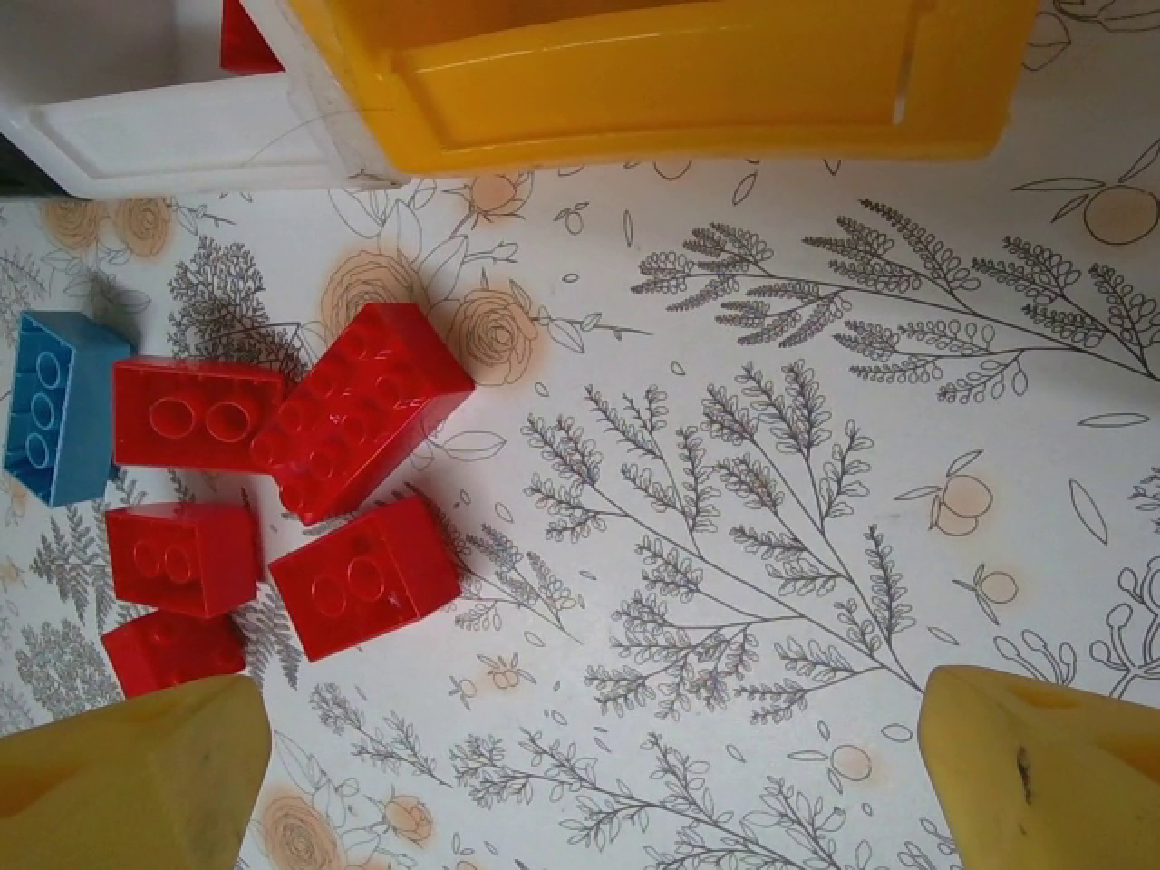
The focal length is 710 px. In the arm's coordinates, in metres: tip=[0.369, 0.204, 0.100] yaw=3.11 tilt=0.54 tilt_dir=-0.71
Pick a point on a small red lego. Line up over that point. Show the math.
Small red lego: pixel (381, 571)
Spot straight below the gripper: (741, 544)
Error right in the picture ≈ -0.093 m
Error up in the picture ≈ -0.011 m
Picture right, in the arm's axes = (cos(yaw), sin(yaw)) = (cos(3.11), sin(3.11)) = (-1.000, 0.032)
Picture up, in the arm's axes = (-sin(yaw), cos(yaw)) = (-0.032, -1.000)
Move = error right * picture right + error up * picture up = -0.093 * (-1.000, 0.032) + (-0.011) * (-0.032, -1.000) = (0.093, 0.008) m
Goal = tip + move = (0.369, 0.204) + (0.093, 0.008) = (0.462, 0.212) m
Length of the move = sqrt(0.093^2 + 0.008^2) = 0.093 m
Lined up before the move (within 0.02 m)? 0.093 >= 0.02, so no
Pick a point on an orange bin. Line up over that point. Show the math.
Orange bin: pixel (464, 86)
Spot straight below the gripper: (741, 544)
Error right in the picture ≈ -0.042 m
Error up in the picture ≈ 0.098 m
Picture right, in the arm's axes = (cos(yaw), sin(yaw)) = (cos(3.11), sin(3.11)) = (-1.000, 0.032)
Picture up, in the arm's axes = (-sin(yaw), cos(yaw)) = (-0.032, -1.000)
Move = error right * picture right + error up * picture up = -0.042 * (-1.000, 0.032) + 0.098 * (-0.032, -1.000) = (0.039, -0.099) m
Goal = tip + move = (0.369, 0.204) + (0.039, -0.099) = (0.408, 0.105) m
Length of the move = sqrt(0.039^2 + (-0.099)^2) = 0.106 m
Lined up before the move (within 0.02 m)? 0.106 >= 0.02, so no
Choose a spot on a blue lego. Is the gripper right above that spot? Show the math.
Blue lego: pixel (58, 452)
Spot straight below the gripper: (741, 544)
Error right in the picture ≈ -0.232 m
Error up in the picture ≈ 0.017 m
Picture right, in the arm's axes = (cos(yaw), sin(yaw)) = (cos(3.11), sin(3.11)) = (-1.000, 0.032)
Picture up, in the arm's axes = (-sin(yaw), cos(yaw)) = (-0.032, -1.000)
Move = error right * picture right + error up * picture up = -0.232 * (-1.000, 0.032) + 0.017 * (-0.032, -1.000) = (0.231, -0.024) m
Goal = tip + move = (0.369, 0.204) + (0.231, -0.024) = (0.600, 0.180) m
Length of the move = sqrt(0.231^2 + (-0.024)^2) = 0.232 m
Lined up (within 0.02 m)? 0.232 >= 0.02, so no
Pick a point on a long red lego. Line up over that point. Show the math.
Long red lego: pixel (183, 412)
Spot straight below the gripper: (741, 544)
Error right in the picture ≈ -0.166 m
Error up in the picture ≈ 0.032 m
Picture right, in the arm's axes = (cos(yaw), sin(yaw)) = (cos(3.11), sin(3.11)) = (-1.000, 0.032)
Picture up, in the arm's axes = (-sin(yaw), cos(yaw)) = (-0.032, -1.000)
Move = error right * picture right + error up * picture up = -0.166 * (-1.000, 0.032) + 0.032 * (-0.032, -1.000) = (0.165, -0.037) m
Goal = tip + move = (0.369, 0.204) + (0.165, -0.037) = (0.534, 0.167) m
Length of the move = sqrt(0.165^2 + (-0.037)^2) = 0.169 m
Lined up before the move (within 0.02 m)? 0.169 >= 0.02, so no
